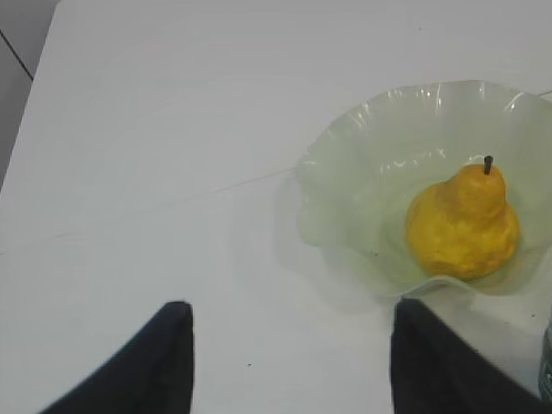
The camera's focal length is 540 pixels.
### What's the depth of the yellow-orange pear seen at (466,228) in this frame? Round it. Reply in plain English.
Maybe 35 centimeters.

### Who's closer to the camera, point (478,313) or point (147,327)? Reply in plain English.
It's point (147,327).

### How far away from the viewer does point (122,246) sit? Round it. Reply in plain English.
Around 50 centimeters.

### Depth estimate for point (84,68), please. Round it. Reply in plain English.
Estimated at 76 centimeters.

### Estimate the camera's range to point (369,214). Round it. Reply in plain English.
45 centimeters, roughly.

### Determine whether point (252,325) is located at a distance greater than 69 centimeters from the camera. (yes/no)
No

